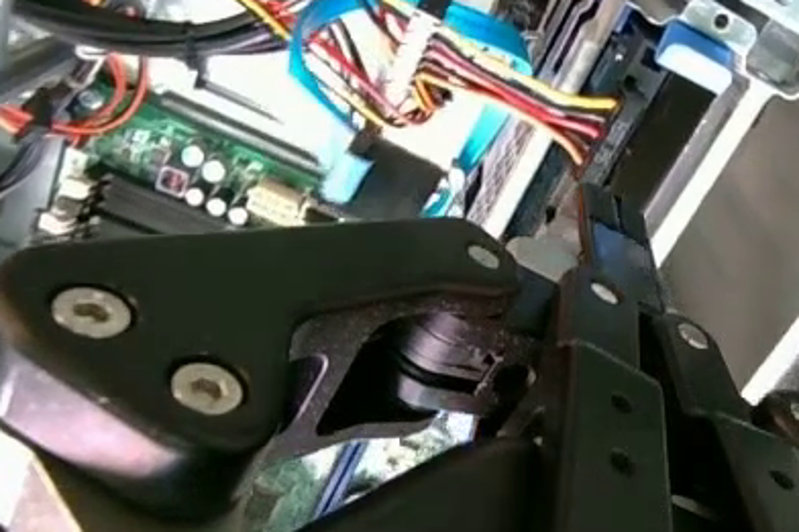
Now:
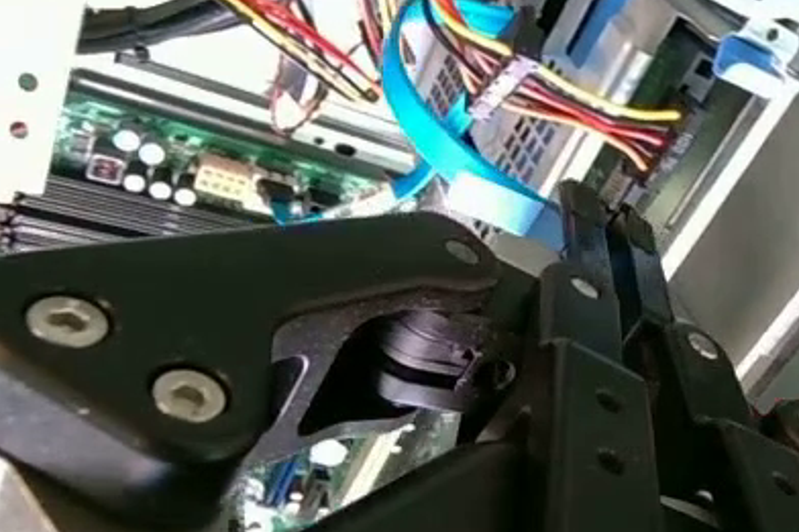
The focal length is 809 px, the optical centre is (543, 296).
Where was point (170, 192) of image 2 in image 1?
[224, 209]
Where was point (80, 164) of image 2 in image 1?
[153, 176]
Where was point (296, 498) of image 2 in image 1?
out of view
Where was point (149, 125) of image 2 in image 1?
[218, 146]
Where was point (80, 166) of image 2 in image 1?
[153, 177]
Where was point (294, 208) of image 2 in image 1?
hidden
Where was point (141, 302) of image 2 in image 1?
on the gripper
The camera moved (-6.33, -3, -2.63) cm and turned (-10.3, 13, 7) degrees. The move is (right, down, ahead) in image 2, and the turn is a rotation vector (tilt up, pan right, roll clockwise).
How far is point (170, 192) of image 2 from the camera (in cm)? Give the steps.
Same point in image 1: (224, 209)
Lens distortion: small
With the camera's turn undone = (224, 209) rotated by (10.3, -13, -7) degrees = (-50, 95)
Disparity in x = -50 - 170 = -220 px
Pixels from centre = -50 - 543 = -593 px
Depth = (focal length * move right - pixels from centre * move ahead) / disparity = (809 * (-6.33) - (-593) * (-2.63)) / (-220) = (-5120.97 - 1559.59) / (-220) = -6680.56 / (-220) = 30.4 cm
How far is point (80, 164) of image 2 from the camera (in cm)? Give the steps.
Same point in image 1: (153, 176)
Lens distortion: small
With the camera's turn undone = (153, 176) rotated by (10.3, -13, -7) degrees = (-156, 61)
Disparity in x = -156 - 80 = -236 px
Pixels from centre = -156 - 543 = -699 px
Depth = (focal length * move right - pixels from centre * move ahead) / disparity = (809 * (-6.33) - (-699) * (-2.63)) / (-236) = (-5120.97 - 1838.37) / (-236) = -6959.34 / (-236) = 29.5 cm
